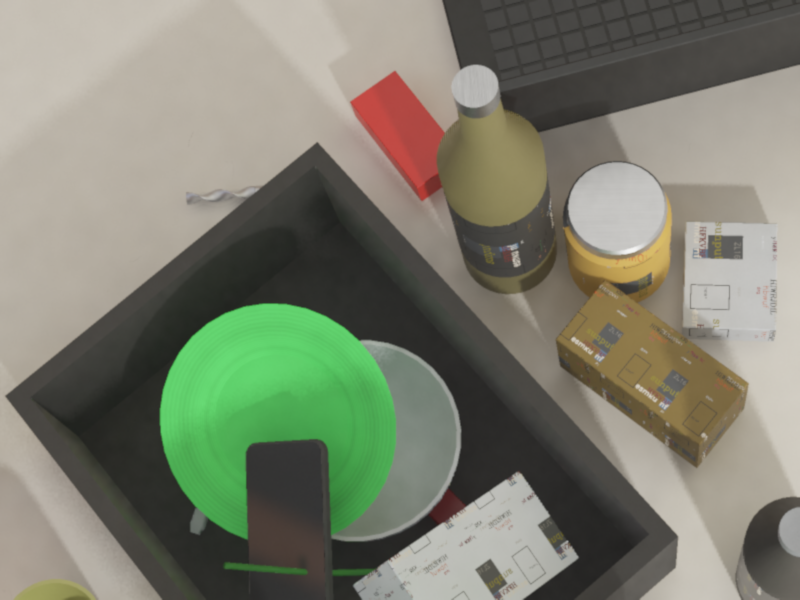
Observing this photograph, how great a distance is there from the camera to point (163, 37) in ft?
4.963

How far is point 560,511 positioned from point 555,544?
0.332 feet

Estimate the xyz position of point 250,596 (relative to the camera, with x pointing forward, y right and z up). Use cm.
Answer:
(125.5, -10.7, -21.2)

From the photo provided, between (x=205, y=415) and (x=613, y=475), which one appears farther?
(x=205, y=415)

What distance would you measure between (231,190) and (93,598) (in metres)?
0.368

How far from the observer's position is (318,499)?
1.230 meters

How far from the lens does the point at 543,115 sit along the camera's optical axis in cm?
136.6

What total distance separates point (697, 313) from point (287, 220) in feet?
1.061

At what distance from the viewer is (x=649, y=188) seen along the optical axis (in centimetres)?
128.4

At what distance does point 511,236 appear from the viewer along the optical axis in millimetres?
1277

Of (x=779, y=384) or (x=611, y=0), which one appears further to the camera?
(x=611, y=0)

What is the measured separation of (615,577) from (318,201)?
384 mm

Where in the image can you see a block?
(402, 132)

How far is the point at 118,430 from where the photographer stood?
1399 millimetres

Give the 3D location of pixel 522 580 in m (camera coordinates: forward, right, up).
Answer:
(1.209, 0.084, -0.193)

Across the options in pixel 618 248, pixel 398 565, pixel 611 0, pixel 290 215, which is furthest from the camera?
pixel 611 0

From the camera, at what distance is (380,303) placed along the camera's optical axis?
4.607 feet

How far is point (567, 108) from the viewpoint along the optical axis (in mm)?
1362

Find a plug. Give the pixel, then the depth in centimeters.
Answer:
(198, 522), 135.8 centimeters
